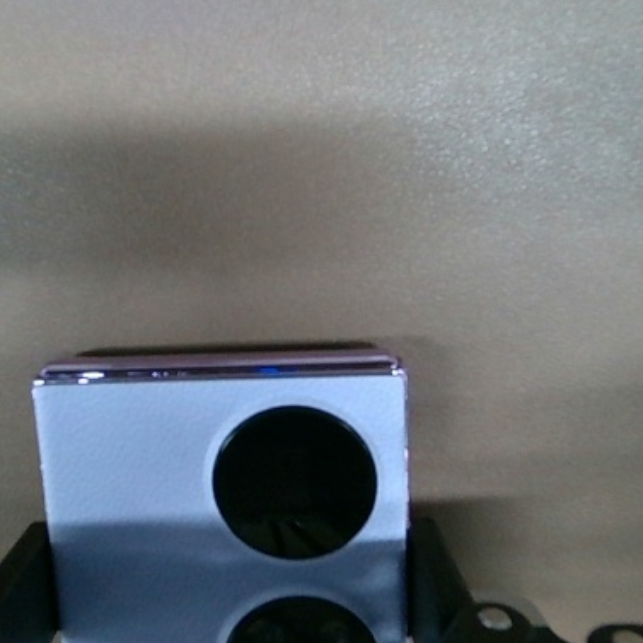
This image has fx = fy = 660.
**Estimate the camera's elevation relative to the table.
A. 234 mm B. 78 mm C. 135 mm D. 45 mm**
C

